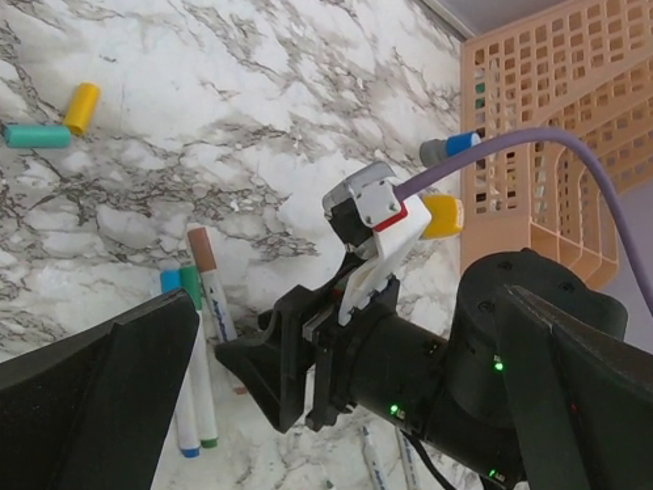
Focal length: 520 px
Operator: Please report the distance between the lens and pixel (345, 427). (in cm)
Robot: 45.2 centimeters
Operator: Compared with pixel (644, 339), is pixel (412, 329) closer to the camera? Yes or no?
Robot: yes
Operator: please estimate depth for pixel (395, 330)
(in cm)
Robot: 28.7 centimeters
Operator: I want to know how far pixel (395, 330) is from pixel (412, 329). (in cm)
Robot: 1.0 centimeters
